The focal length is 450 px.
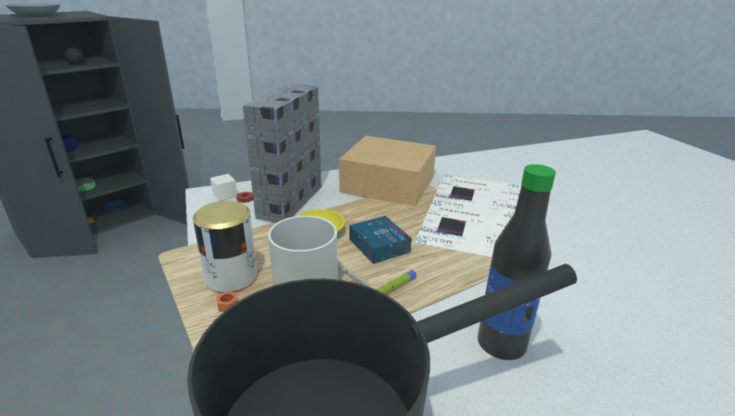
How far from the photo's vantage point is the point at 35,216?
181.3 cm

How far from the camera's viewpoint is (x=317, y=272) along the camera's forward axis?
0.58 metres

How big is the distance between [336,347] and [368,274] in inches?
6.87

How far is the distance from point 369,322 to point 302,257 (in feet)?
0.45

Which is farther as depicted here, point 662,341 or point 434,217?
point 434,217

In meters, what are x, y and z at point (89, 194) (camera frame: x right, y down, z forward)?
(-1.247, -0.060, 2.006)

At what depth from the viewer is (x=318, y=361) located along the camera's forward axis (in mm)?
512

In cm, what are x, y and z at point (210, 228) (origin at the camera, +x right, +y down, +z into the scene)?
(-20.0, 2.6, 56.8)

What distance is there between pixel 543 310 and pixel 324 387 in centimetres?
31.6

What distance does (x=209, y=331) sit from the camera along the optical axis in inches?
15.70

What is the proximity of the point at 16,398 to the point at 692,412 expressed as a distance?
1.62 meters

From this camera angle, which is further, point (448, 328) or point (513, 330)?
point (513, 330)

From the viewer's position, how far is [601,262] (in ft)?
2.33

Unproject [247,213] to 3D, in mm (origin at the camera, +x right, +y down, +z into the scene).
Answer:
(-161, 8, 599)

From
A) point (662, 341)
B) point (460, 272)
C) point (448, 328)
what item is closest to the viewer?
point (448, 328)

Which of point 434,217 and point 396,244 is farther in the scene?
point 434,217

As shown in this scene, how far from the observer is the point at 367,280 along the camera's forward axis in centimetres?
65.3

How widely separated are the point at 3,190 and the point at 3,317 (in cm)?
50.3

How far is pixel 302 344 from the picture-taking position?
501 mm

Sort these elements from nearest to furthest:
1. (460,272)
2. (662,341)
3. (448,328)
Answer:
1. (448,328)
2. (662,341)
3. (460,272)

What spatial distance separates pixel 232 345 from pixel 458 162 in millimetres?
755

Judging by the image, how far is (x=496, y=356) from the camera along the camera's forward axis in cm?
53.0

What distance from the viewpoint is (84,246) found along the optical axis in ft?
6.26
